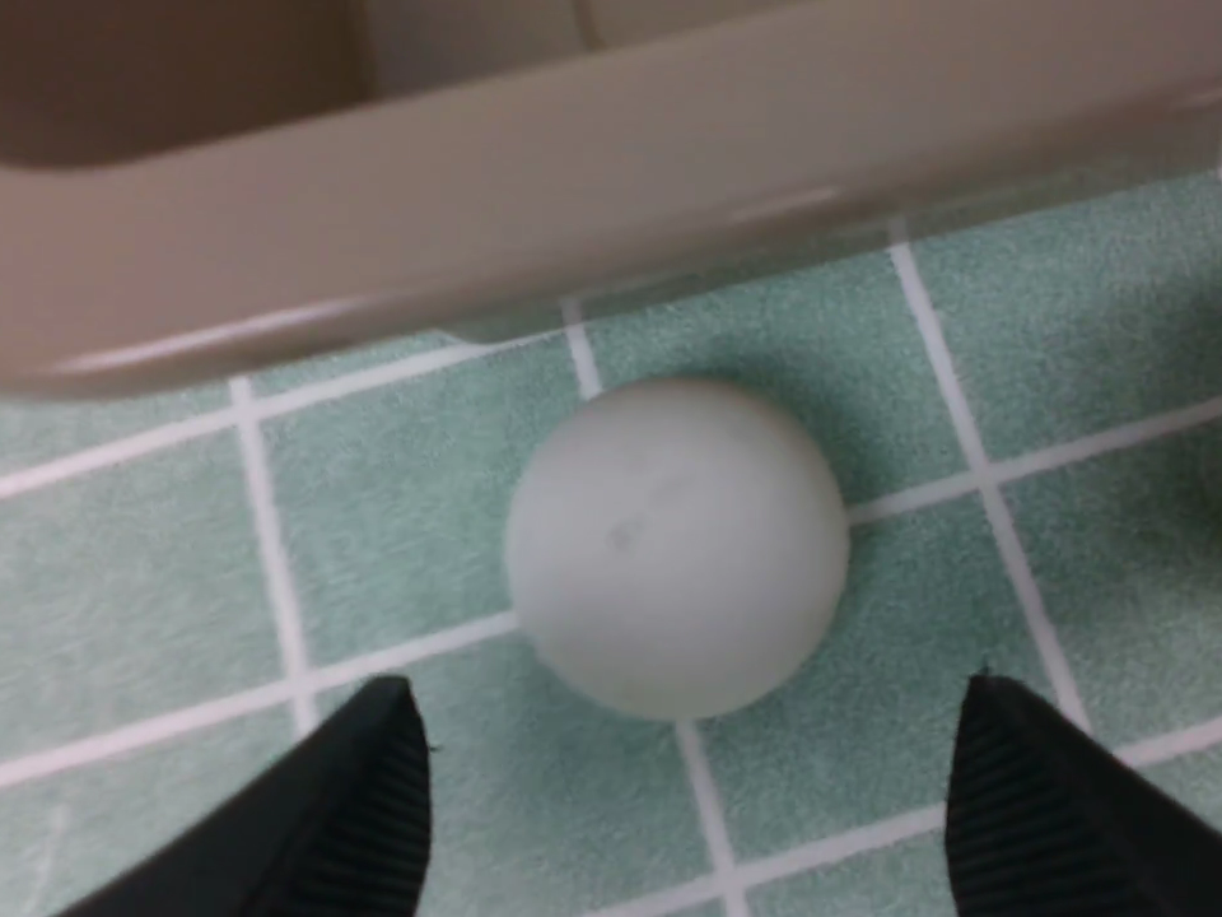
| estimated width of the plain ball seen at <679, 530> (cm) | 4 |
| the plain ball seen at <679, 530> depth from viewpoint (cm) | 12 |
